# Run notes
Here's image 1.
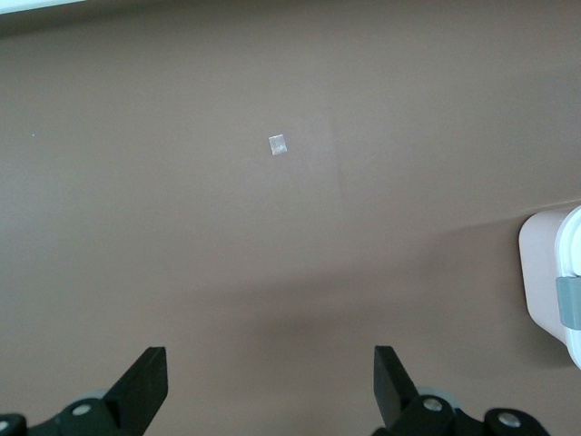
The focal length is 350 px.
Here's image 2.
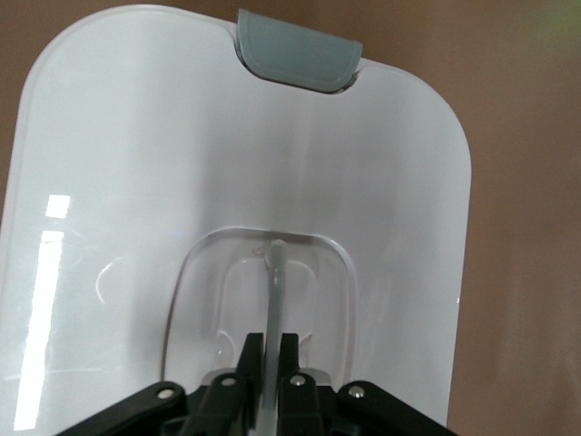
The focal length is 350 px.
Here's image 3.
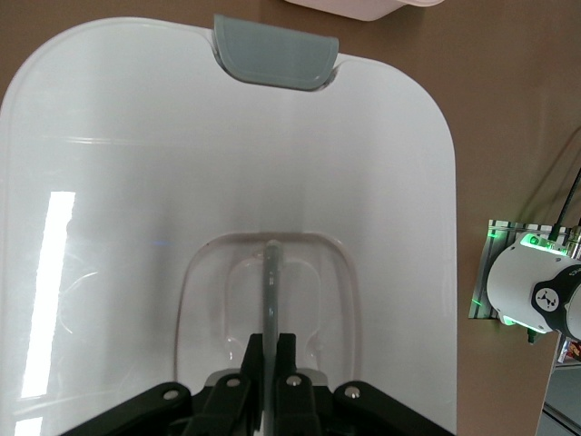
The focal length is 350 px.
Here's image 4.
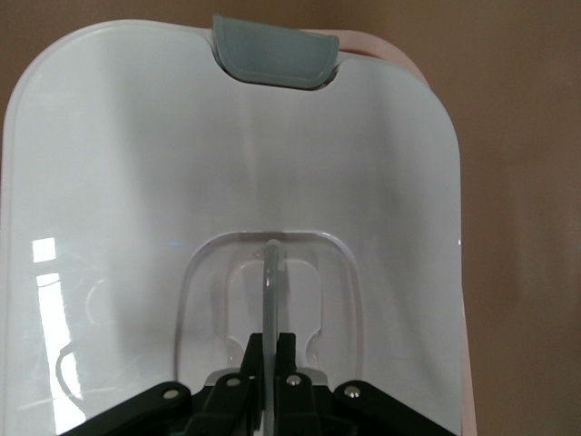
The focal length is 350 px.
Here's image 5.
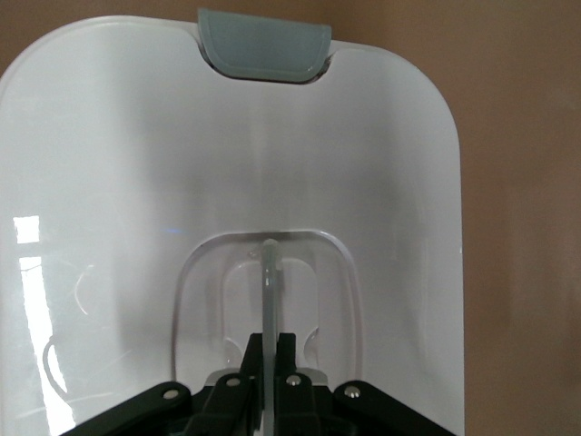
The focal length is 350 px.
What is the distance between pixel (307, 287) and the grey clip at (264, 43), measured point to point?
Straight line: 145 millimeters.
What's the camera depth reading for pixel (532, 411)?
Estimated at 427 millimeters.
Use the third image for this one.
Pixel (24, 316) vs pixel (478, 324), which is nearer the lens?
Should be pixel (24, 316).
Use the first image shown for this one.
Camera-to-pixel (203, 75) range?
570 millimeters or so.
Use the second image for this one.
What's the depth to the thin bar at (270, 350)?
Depth: 148 millimeters.
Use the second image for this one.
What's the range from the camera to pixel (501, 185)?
I'd estimate 402 millimeters.
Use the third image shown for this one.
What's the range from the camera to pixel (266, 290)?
170 millimeters.
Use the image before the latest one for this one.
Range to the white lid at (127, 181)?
Somewhere near 192 millimeters.
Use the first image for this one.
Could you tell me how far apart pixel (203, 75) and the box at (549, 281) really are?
They're about 605 millimeters apart.
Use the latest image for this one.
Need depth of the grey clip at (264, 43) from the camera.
The grey clip at (264, 43) sits about 194 millimeters away.
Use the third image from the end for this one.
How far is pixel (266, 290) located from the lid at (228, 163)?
The distance is about 74 millimeters.
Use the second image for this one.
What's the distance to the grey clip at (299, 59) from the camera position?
It's 196 millimeters away.
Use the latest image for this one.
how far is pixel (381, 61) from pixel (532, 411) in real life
It's about 460 millimeters.
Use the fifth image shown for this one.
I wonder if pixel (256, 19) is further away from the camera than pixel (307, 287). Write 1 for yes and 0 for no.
0
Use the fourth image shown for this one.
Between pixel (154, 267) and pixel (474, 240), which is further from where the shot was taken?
It's pixel (474, 240).
